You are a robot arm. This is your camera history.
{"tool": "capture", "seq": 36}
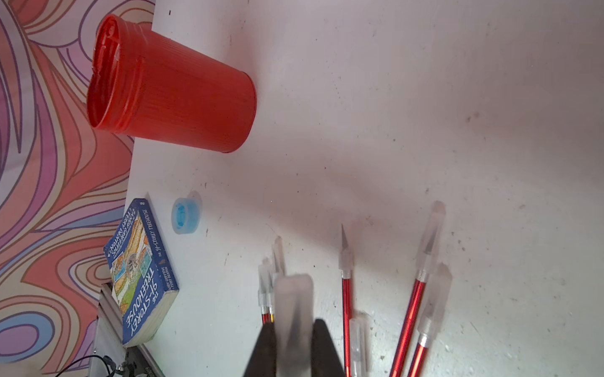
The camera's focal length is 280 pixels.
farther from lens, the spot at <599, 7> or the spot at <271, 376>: the spot at <599, 7>
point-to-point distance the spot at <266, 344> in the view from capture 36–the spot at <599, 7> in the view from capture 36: 9.6 inches
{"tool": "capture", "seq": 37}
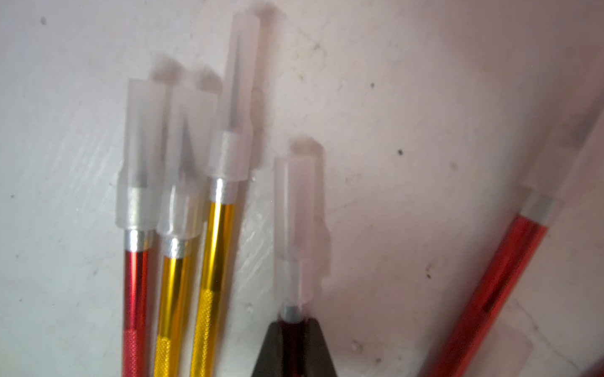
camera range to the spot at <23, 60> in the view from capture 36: 19.6 inches
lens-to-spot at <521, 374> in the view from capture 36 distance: 7.1 inches
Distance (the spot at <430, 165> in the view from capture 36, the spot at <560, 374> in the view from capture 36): 5.3 inches
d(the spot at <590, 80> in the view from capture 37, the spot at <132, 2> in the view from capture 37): 5.1 inches
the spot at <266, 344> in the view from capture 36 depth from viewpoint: 3.2 inches
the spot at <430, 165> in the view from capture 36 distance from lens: 8.6 inches
